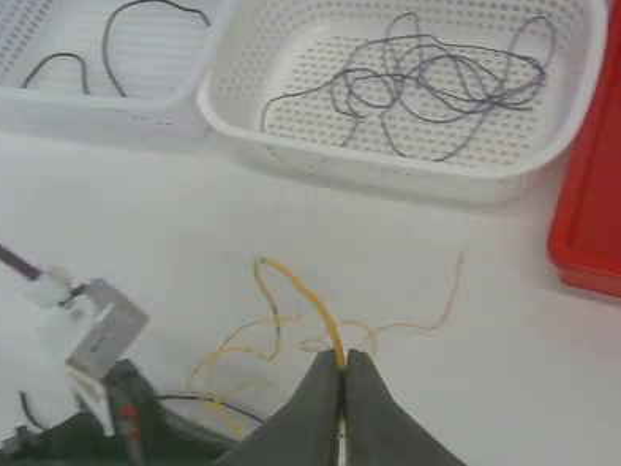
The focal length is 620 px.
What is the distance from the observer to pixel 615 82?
59.2 centimetres

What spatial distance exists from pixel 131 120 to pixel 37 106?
102mm

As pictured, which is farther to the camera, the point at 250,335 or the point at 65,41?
the point at 65,41

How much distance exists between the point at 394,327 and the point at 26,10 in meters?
0.626

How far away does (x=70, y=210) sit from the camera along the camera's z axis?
2.300ft

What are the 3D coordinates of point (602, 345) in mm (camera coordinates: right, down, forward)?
(237, 90, 479)

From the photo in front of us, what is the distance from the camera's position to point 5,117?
2.632 ft

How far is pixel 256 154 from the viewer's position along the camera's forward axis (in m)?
0.623

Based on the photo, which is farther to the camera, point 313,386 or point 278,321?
point 278,321

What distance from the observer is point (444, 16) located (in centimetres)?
65.9

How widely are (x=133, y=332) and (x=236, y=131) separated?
276mm

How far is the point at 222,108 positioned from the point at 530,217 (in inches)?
12.33

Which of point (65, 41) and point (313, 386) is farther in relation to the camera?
point (65, 41)

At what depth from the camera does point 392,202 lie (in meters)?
0.596

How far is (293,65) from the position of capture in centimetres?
71.0

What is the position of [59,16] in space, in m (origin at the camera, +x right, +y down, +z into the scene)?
(-0.327, -0.281, 0.853)

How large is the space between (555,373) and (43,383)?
18.72 inches

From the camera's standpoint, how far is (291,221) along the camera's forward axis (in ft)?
2.021

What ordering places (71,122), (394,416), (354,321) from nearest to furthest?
(394,416) < (354,321) < (71,122)

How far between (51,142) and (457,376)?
0.551 meters

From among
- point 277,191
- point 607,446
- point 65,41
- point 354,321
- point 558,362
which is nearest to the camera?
point 607,446

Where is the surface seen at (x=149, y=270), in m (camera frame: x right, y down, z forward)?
(-0.163, 0.039, 0.632)

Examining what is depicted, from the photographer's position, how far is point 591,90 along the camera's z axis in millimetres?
499
